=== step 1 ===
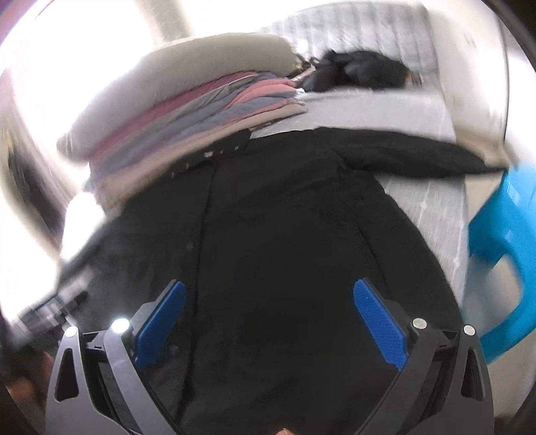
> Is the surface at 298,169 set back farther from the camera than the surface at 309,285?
Yes.
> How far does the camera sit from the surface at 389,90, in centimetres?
67.5 centimeters.
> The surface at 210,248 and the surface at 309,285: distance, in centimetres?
17.0 centimeters.
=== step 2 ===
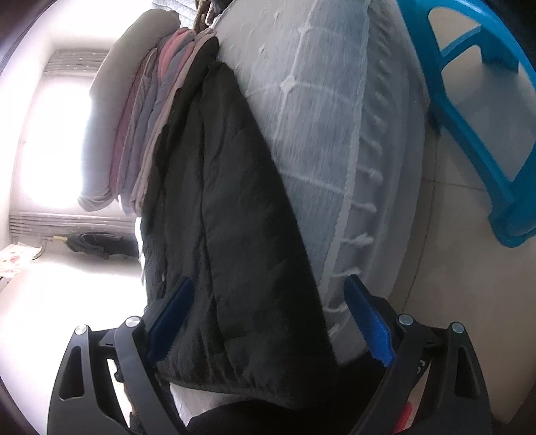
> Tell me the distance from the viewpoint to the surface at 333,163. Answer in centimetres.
13.8 centimeters.
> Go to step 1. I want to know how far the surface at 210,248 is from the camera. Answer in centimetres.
32.0 centimeters.
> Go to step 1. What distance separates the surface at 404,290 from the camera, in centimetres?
17.3 centimeters.
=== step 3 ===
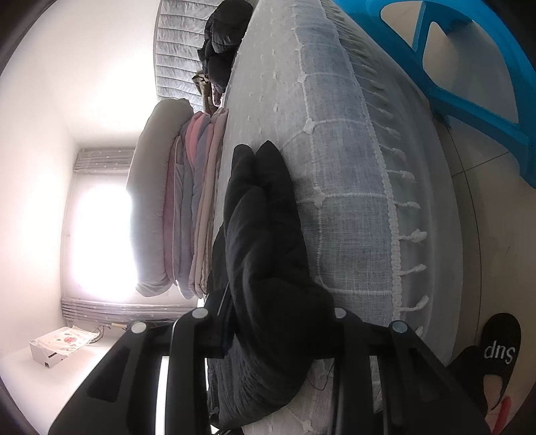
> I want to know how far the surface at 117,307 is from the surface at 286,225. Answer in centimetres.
291.1 centimeters.
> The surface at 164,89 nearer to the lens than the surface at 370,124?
No.
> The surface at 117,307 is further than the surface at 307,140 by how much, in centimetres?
178.7 centimeters.
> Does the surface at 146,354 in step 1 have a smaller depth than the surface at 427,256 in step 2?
Yes.
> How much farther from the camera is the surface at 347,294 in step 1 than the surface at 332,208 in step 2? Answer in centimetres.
6.2 centimeters.
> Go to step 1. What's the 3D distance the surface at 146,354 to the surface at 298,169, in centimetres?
38.3 centimeters.
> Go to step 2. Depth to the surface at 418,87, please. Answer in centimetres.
21.6 centimeters.
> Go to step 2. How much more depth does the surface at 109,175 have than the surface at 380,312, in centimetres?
63.3 centimeters.
